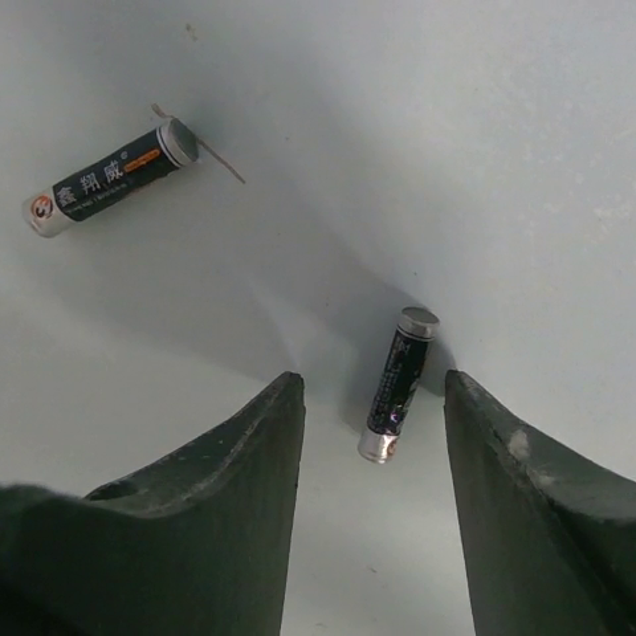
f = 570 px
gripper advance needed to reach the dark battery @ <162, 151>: 23 mm
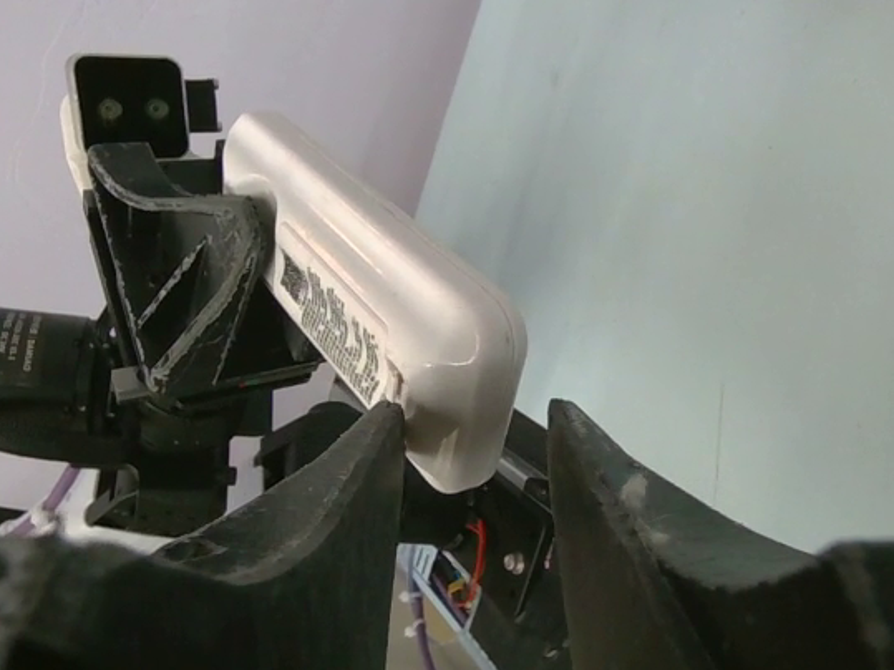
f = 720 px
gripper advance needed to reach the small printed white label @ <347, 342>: 21 mm
